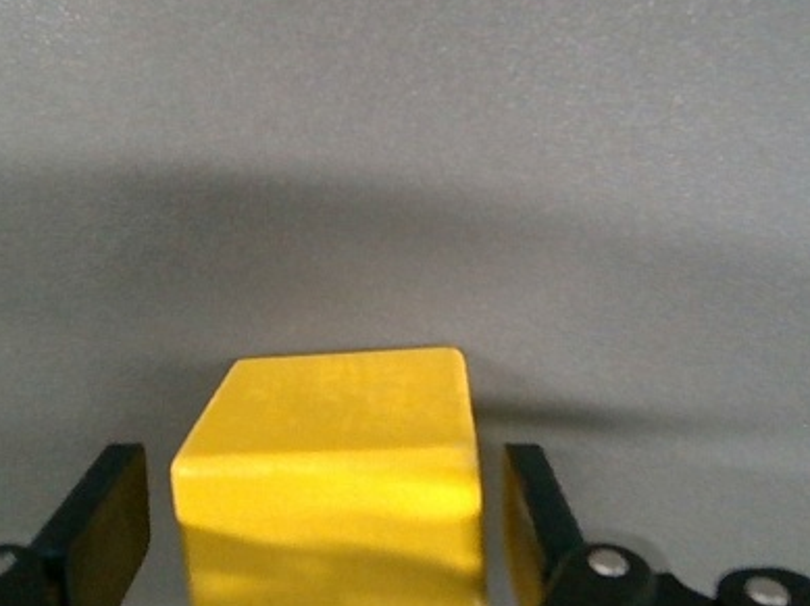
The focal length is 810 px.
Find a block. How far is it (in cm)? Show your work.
Position in the image: (327, 500)
Edge pixels: (183, 539), (480, 520)
Size in pixels = √((480 - 183)² + (539 - 520)²) = 298 px
True size ≈ 4.6 cm
Distance from the camera = focal length · true size / size in pixels = 810 · 4.6 / 298 = 12.5 cm
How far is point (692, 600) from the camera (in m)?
0.11
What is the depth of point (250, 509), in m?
0.12
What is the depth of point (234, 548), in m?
0.12
